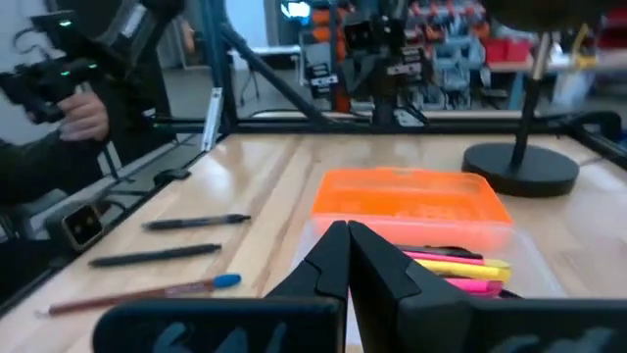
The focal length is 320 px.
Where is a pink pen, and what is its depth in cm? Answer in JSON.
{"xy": [480, 288], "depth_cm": 25.7}
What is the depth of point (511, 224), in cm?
31.6
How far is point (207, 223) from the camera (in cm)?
40.1
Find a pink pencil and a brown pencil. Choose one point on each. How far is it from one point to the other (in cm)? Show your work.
Pink pencil: at (436, 256), depth ≈ 30.3 cm
Brown pencil: at (225, 280), depth ≈ 30.6 cm
Difference in the image plane ≈ 20.2 cm
Depth difference = 30.6 − 30.3 = 0.3 cm
Distance = √(difference in the image plane² + depth difference²) = √(20.2² + 0.3²) = 20.2 cm
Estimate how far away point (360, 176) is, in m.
0.447
